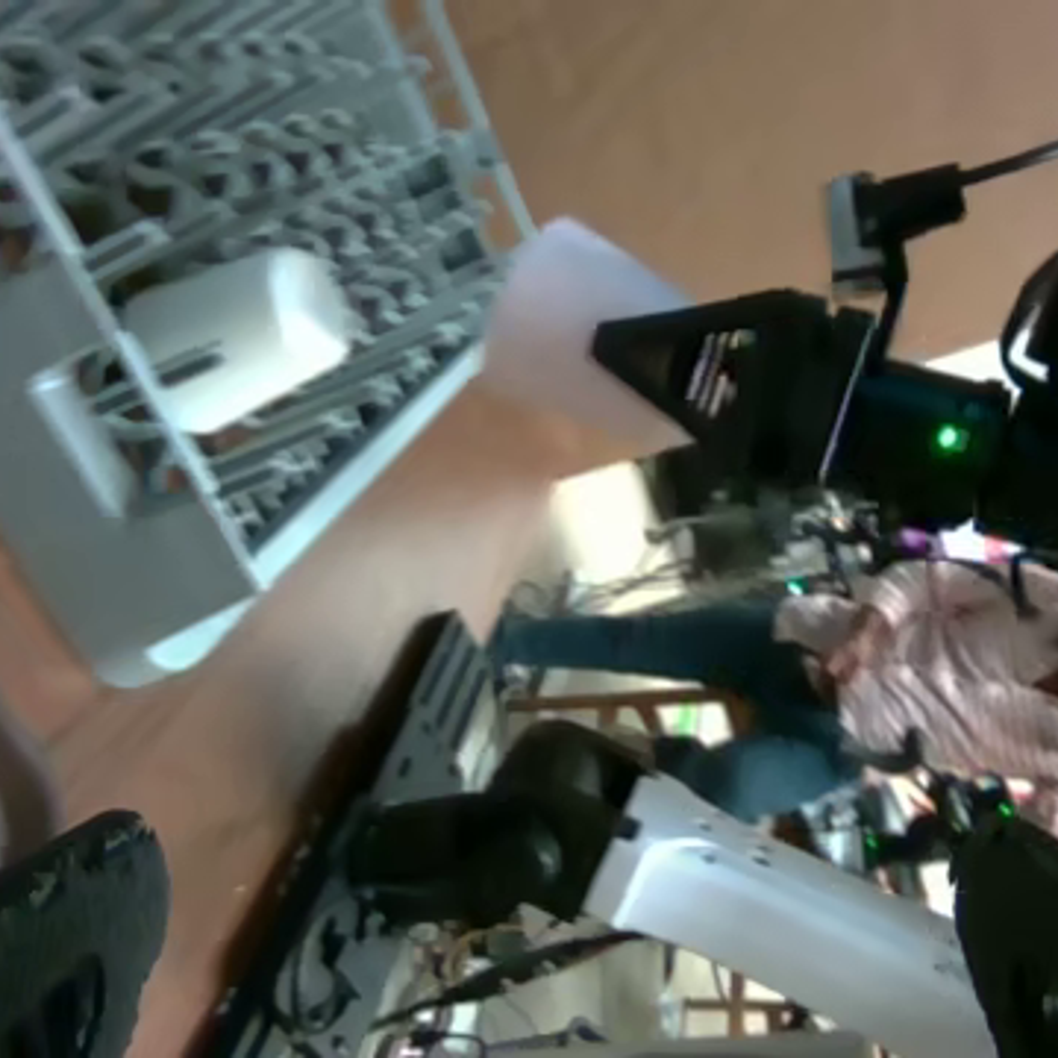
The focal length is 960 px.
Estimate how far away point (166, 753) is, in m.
0.43
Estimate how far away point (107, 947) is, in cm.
8.7
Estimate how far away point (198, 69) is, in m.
0.53
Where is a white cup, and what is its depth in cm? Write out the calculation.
Pixel: (239, 327)
Edge pixels: (214, 267), (277, 397)
Size in the image = √((277 − 214)² + (397 − 267)²) = 144 px
Physical size ≈ 6.3 cm
Distance = focal length × physical size / size in the image = 960 × 6.3 / 144 = 42.0 cm
